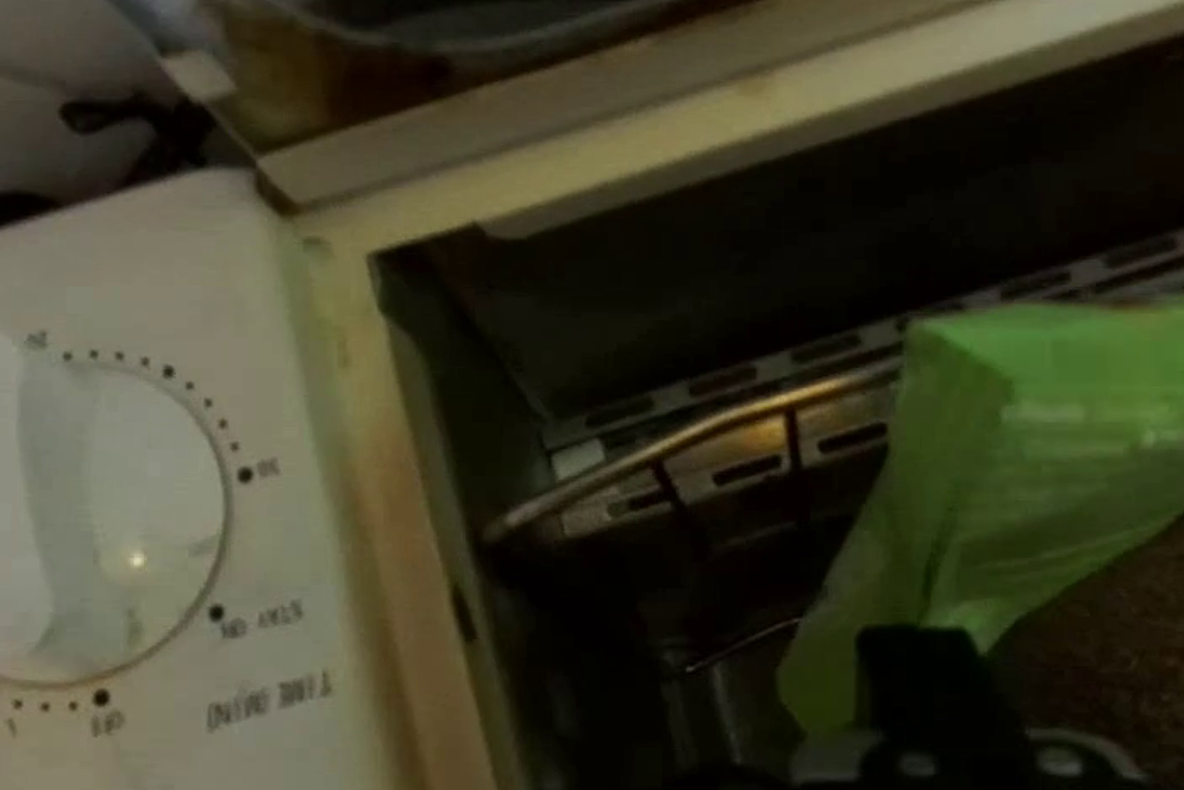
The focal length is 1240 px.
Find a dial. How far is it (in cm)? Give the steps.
Pixel: (68, 524)
Edge pixels: (60, 682), (77, 364)
Apparent span = √((77 − 60)² + (682 − 364)²) = 318 px
Real span ≈ 3.8 cm
Depth = focal length × real span ÷ apparent span = 1240 × 3.8 ÷ 318 = 14.8 cm
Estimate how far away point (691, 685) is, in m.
0.360
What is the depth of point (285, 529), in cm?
14.6
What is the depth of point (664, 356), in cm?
24.8
